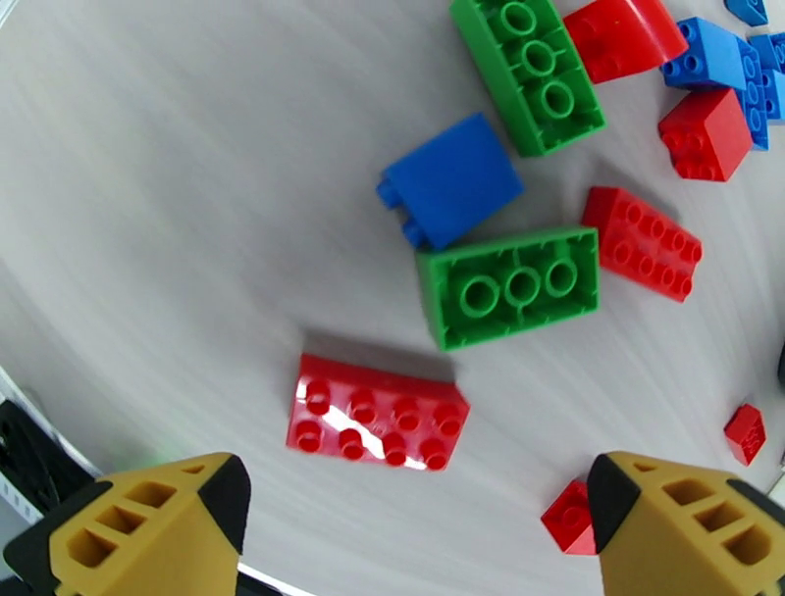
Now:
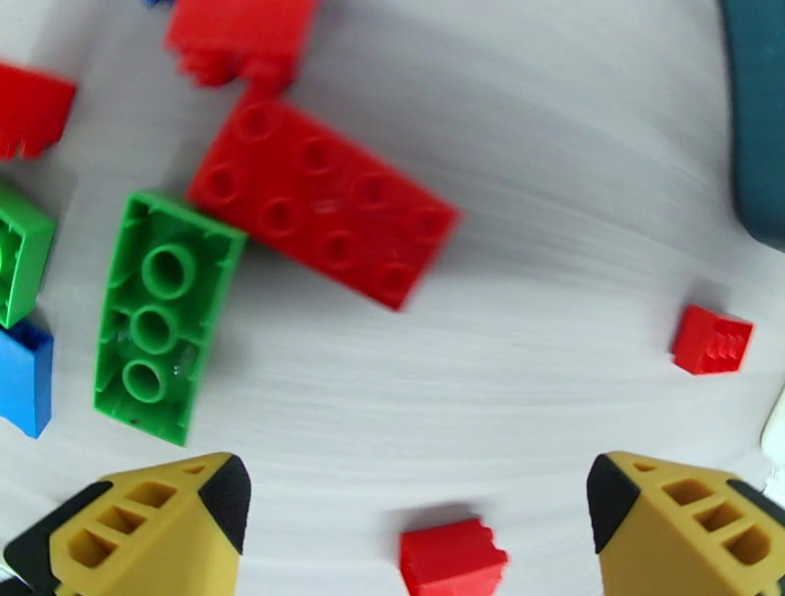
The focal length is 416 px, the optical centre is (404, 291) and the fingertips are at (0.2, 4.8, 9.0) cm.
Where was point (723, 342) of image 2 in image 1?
[752, 437]
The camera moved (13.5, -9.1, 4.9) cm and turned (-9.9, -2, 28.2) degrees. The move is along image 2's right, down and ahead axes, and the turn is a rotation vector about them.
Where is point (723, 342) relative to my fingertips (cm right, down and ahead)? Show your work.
Match in image 1: (752, 437)
Lens distortion: too large to triangulate
Depth ≈ 16.2 cm
Right of the camera ≈ 16.6 cm
Down from the camera ≈ 2.7 cm
Offset = (right, down, depth) - fingertips = (16.6, 2.7, 16.2) - (0.2, 4.8, 9.0) = (16.4, -2.1, 7.2) cm
Between the fingers? no
